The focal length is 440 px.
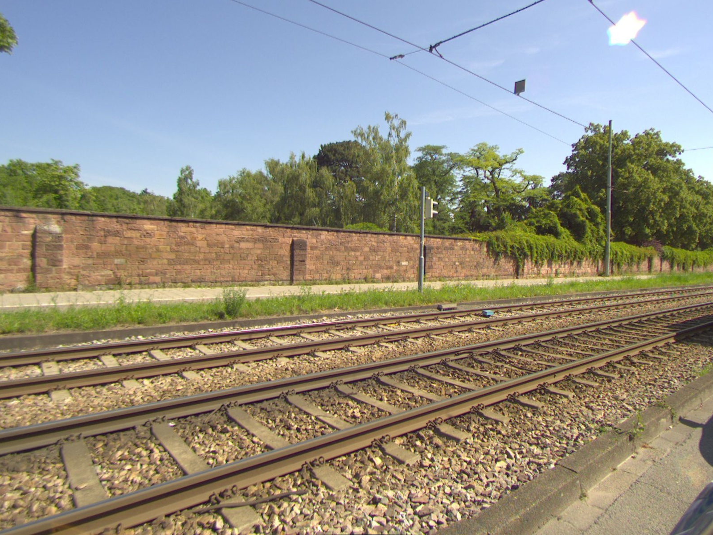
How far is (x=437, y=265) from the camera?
20.8 metres

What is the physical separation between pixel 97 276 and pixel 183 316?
5629 millimetres

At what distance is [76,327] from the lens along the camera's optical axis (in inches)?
278

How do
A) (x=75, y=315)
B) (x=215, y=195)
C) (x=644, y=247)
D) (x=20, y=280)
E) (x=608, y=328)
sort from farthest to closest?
(x=215, y=195)
(x=644, y=247)
(x=20, y=280)
(x=608, y=328)
(x=75, y=315)

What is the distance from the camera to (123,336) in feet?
23.9

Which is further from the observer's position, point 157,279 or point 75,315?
point 157,279

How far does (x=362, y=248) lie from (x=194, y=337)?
37.1 ft

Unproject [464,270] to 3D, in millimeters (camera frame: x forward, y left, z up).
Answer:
(22041, -5401, -140)

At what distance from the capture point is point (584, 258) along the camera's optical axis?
102 ft

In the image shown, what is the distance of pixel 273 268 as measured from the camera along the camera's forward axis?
15.5m

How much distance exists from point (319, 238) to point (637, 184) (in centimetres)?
4439

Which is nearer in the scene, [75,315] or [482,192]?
[75,315]

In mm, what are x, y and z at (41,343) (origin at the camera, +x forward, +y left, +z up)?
(6631, 4605, -1068)

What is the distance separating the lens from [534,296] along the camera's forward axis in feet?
49.7

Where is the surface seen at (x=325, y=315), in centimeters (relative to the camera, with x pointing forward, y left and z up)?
(973, 66, -101)

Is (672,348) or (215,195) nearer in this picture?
(672,348)

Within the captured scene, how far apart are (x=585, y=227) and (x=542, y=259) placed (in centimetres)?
661

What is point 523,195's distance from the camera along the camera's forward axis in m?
43.7

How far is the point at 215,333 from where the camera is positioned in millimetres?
7373

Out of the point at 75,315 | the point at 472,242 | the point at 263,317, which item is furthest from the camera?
the point at 472,242

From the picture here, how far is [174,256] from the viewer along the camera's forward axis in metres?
13.4

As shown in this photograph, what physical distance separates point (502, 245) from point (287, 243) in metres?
13.0

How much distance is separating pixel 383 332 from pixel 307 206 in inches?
1644
